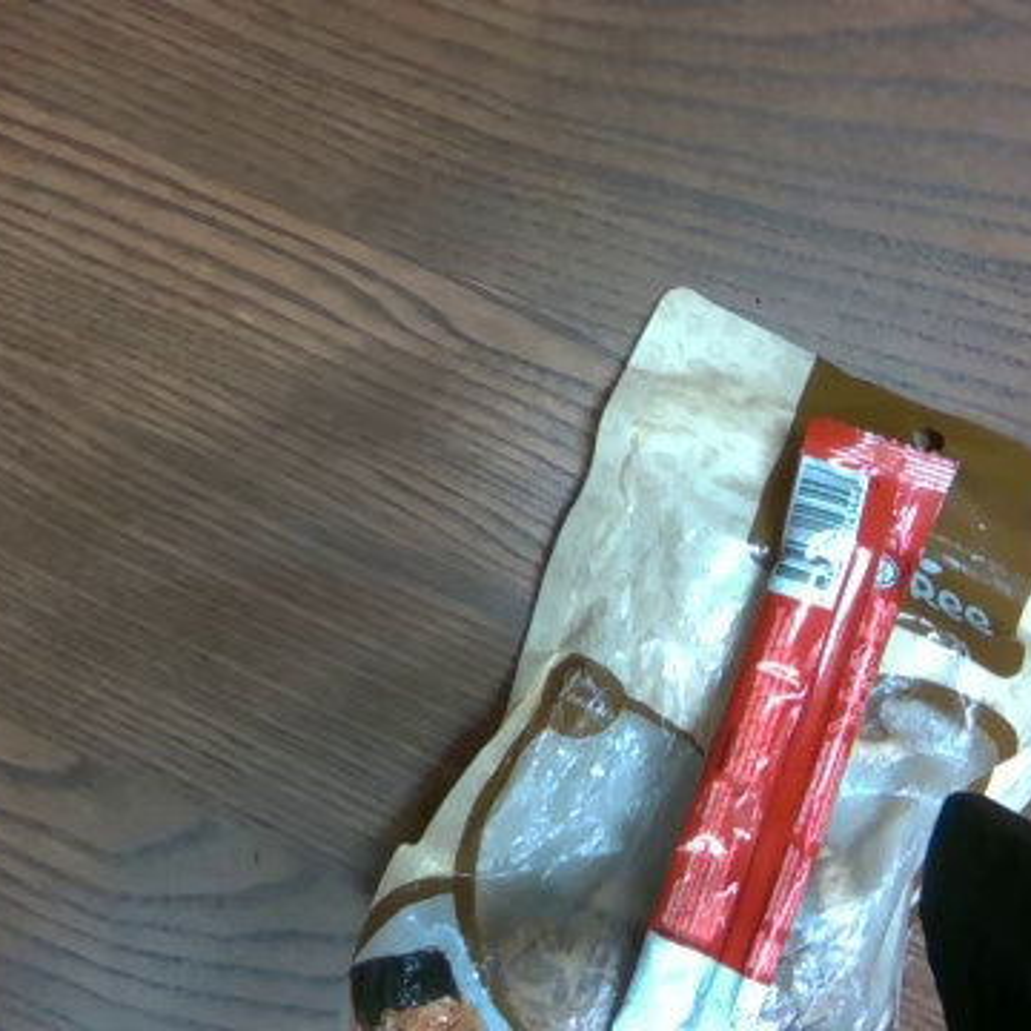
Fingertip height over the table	159mm
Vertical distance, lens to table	254mm
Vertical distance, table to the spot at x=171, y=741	0mm
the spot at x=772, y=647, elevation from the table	37mm
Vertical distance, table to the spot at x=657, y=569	22mm
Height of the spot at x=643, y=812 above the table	19mm
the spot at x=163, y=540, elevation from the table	0mm
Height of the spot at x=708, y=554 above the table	25mm
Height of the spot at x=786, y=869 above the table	42mm
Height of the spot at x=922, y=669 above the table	30mm
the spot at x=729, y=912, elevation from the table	41mm
